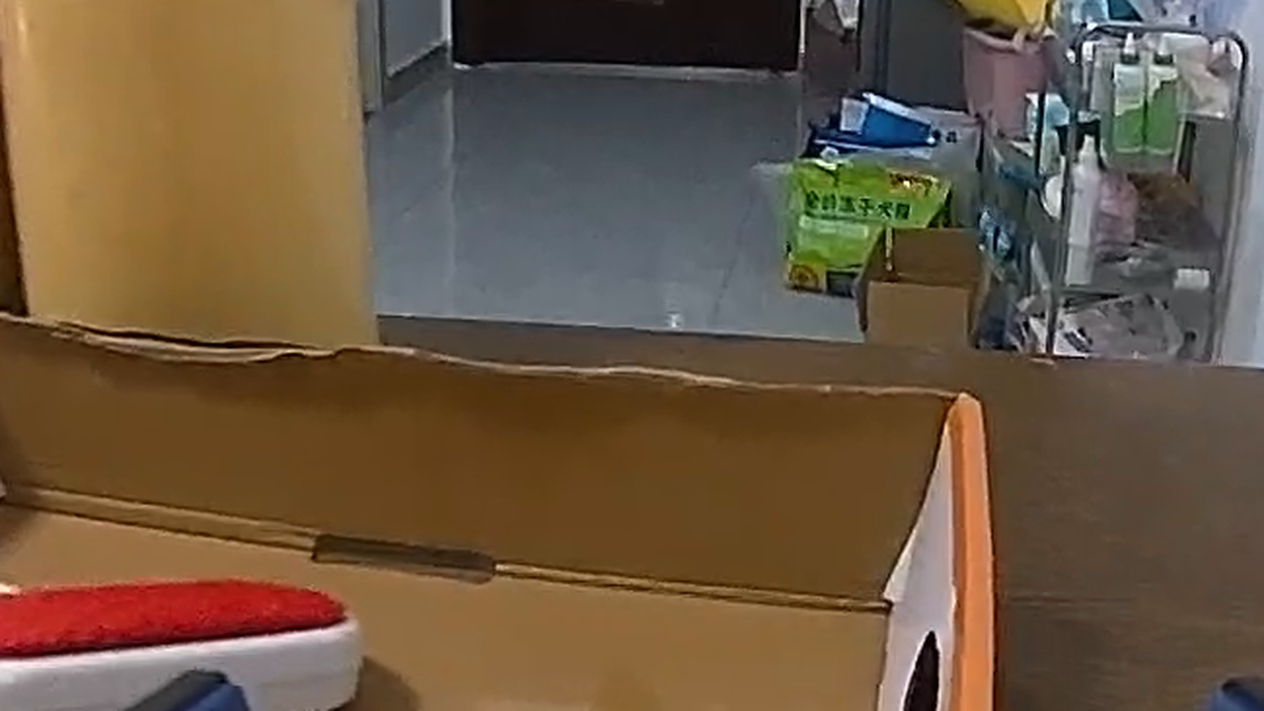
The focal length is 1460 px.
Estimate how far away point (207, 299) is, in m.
0.497
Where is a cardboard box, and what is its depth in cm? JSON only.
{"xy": [926, 281], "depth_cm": 221.2}
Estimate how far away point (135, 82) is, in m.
0.466
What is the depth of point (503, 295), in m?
2.928
